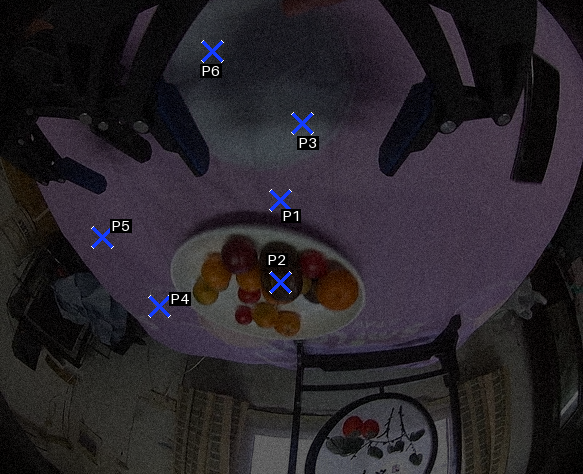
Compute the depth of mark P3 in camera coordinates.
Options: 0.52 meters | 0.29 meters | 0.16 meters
0.16 meters
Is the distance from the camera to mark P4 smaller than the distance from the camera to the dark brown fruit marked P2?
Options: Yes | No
No
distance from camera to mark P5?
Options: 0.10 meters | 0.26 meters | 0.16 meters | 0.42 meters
0.26 meters
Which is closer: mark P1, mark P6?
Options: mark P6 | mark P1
mark P6
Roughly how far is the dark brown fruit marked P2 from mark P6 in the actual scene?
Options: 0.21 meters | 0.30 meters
0.21 meters
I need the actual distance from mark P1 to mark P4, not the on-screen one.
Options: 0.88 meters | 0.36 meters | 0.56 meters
0.36 meters
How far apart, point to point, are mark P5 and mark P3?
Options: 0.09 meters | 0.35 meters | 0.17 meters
0.35 meters
